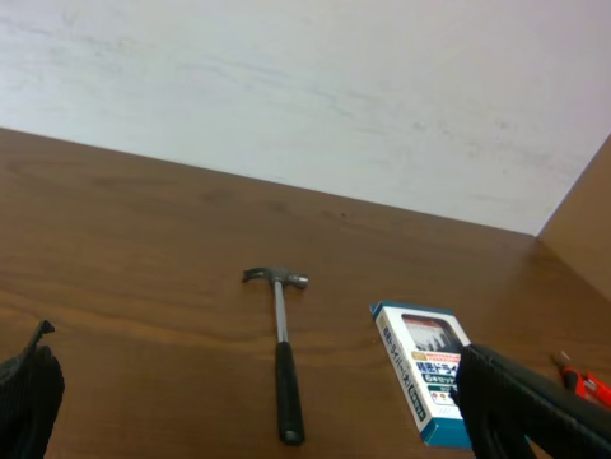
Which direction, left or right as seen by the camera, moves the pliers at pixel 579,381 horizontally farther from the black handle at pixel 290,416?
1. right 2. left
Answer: 1
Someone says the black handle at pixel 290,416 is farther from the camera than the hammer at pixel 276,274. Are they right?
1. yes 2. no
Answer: 2
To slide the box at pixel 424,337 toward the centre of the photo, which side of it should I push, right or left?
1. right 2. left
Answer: 1
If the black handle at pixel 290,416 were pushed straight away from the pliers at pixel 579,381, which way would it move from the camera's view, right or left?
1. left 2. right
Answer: 1
